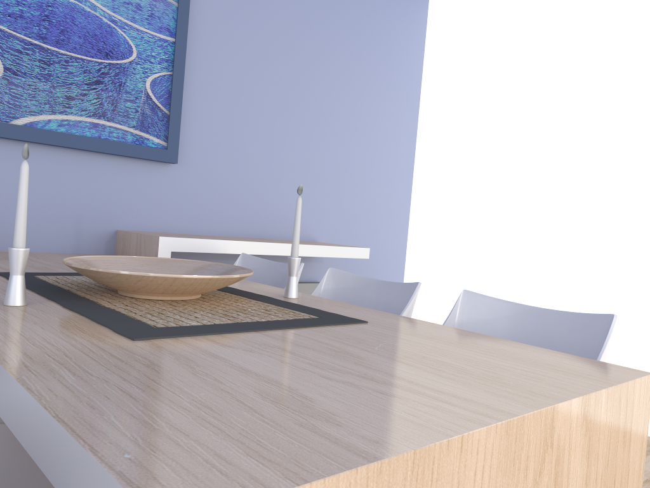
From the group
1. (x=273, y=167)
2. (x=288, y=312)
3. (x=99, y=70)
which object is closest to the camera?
(x=288, y=312)

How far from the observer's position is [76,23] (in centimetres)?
246

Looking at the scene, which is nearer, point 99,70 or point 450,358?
point 450,358

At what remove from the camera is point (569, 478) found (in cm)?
85

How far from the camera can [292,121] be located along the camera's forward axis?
11.1ft

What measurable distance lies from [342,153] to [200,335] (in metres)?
2.75

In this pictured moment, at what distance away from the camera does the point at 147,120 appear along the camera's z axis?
2711mm

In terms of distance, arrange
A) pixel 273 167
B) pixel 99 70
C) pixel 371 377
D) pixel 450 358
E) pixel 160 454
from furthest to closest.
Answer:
pixel 273 167 > pixel 99 70 > pixel 450 358 > pixel 371 377 > pixel 160 454

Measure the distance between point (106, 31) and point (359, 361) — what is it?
2.23 metres

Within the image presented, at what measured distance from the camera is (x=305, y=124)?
3.45 meters

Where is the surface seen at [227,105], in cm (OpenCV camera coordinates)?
(-53, -75, 308)

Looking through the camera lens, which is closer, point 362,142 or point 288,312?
point 288,312

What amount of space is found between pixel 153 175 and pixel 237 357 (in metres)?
2.11

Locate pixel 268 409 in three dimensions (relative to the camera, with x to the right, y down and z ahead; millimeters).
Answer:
(-68, 199, 677)

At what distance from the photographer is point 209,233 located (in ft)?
10.1

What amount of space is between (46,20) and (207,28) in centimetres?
83

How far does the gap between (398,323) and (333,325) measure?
0.20 metres

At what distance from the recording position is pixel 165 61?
9.02ft

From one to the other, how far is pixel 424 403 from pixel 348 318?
64cm

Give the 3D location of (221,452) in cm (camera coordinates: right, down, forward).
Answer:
(-10, 20, 54)

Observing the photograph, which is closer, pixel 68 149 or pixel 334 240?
pixel 68 149

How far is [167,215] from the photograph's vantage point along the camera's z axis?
2893mm

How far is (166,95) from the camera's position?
9.08 feet
